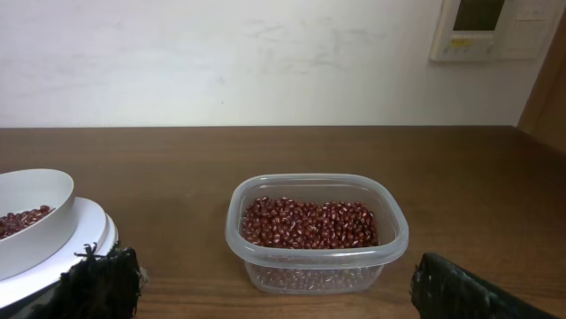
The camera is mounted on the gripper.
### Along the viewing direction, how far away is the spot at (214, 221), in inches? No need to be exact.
~14 in.

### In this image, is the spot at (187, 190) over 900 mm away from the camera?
Nope.

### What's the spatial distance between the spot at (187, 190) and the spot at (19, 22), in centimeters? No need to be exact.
~46 cm.

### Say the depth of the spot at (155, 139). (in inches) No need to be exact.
~22 in.

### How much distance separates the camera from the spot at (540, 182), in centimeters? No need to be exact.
~45 cm.

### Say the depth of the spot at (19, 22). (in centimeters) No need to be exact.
~51 cm.

